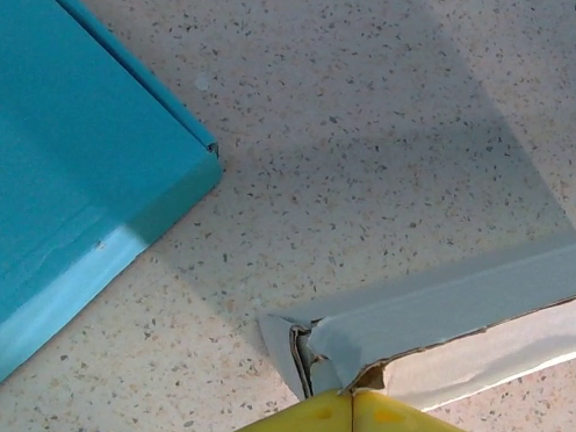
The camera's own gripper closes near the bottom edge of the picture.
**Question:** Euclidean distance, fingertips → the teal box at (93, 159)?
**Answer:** 167 mm.

